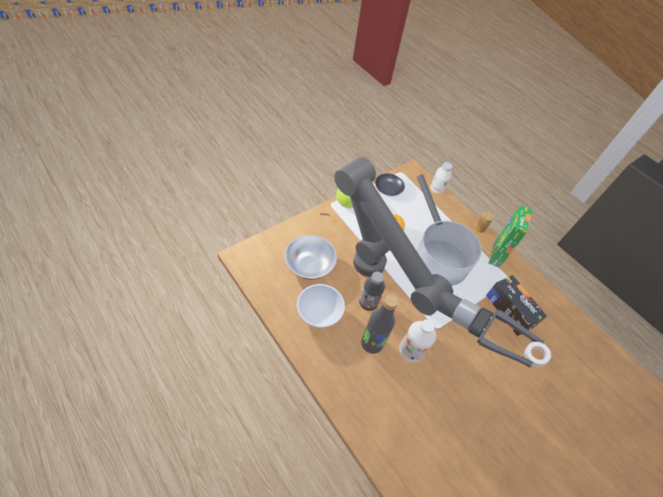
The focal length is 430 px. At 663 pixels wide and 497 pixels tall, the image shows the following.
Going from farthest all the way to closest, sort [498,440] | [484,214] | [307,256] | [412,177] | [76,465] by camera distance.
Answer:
1. [76,465]
2. [412,177]
3. [484,214]
4. [307,256]
5. [498,440]

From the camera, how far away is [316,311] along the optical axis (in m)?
1.149

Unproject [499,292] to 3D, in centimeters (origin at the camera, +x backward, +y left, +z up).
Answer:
(-117.9, -46.2, -12.2)

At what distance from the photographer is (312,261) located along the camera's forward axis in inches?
48.87

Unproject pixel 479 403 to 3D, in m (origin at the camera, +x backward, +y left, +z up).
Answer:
(-1.054, -0.364, -0.382)

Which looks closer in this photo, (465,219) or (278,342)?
(278,342)

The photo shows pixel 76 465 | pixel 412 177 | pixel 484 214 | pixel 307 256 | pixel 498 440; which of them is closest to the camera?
pixel 498 440

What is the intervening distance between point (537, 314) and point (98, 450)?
1.627m

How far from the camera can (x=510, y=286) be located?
1175 millimetres

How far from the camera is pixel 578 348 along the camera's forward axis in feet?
3.845

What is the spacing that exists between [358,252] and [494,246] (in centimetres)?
45.0

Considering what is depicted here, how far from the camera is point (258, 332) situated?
197.2cm

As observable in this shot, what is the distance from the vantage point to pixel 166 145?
2.612 m

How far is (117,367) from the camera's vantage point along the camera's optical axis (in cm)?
181.5

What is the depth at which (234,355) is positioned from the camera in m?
1.897

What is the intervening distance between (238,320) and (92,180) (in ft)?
3.981

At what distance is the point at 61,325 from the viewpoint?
1.894 m

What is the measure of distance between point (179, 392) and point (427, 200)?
1282 mm

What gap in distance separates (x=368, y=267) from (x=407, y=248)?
19.6cm

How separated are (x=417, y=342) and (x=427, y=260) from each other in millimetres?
271

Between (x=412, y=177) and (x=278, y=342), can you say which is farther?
(x=412, y=177)

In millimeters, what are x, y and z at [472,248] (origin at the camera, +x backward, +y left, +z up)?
(-1261, -415, -1)
